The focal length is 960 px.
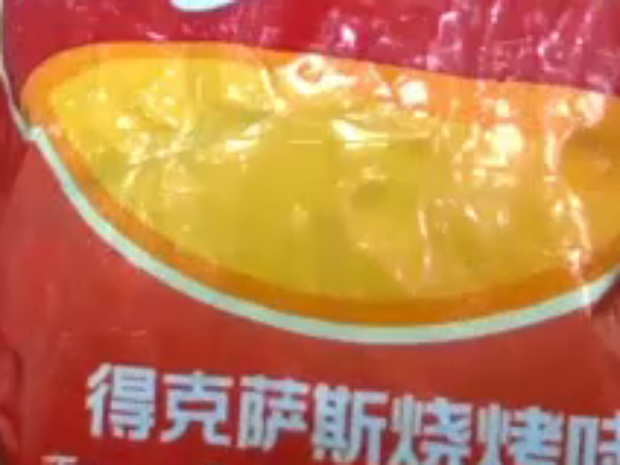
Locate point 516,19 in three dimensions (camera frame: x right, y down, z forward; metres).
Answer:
(0.019, -0.019, 0.090)

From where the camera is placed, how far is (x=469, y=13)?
0.296ft

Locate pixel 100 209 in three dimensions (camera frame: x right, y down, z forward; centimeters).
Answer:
(-1.9, -0.2, 8.8)

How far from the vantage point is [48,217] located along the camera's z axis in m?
0.09

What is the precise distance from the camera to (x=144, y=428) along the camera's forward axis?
3.39 inches

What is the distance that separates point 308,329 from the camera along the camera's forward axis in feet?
0.28

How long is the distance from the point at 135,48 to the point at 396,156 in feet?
0.09

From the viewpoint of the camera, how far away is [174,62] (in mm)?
91

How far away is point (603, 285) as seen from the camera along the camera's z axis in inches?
3.40

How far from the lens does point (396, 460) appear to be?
84mm

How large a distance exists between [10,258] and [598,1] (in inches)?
2.38

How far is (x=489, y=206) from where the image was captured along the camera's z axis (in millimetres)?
86

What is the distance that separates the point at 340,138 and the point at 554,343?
0.03 metres

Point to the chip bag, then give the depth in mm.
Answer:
[349, 212], 86 mm
